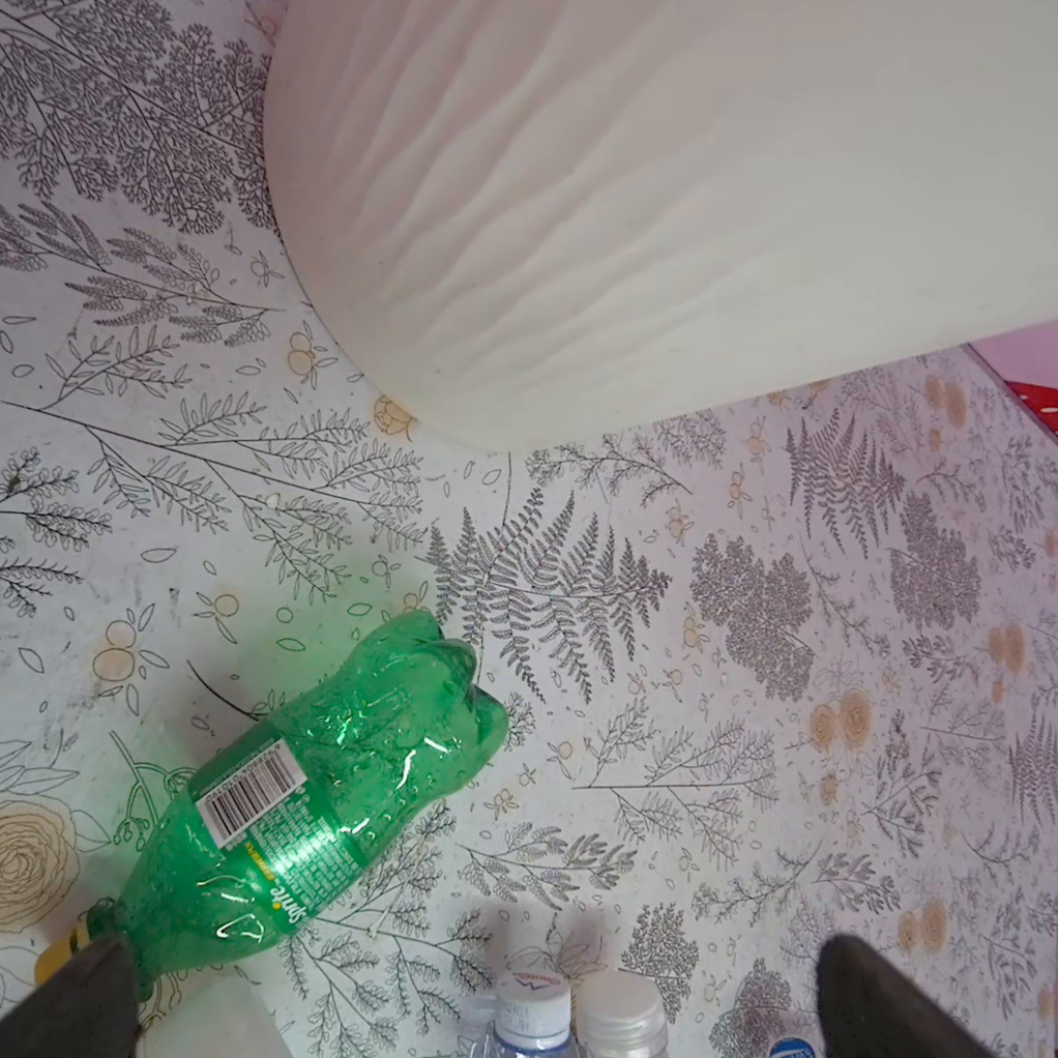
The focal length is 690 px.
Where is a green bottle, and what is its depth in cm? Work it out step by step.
Position in the image: (300, 800)
Edge pixels: (209, 763), (329, 901)
Size in the image = √((329 - 209)² + (901 - 763)²) = 183 px
Physical size ≈ 5.7 cm
Distance from the camera = focal length · physical size / size in the image = 690 · 5.7 / 183 = 21.5 cm
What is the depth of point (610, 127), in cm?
15.2
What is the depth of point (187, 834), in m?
0.213
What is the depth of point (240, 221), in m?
0.278
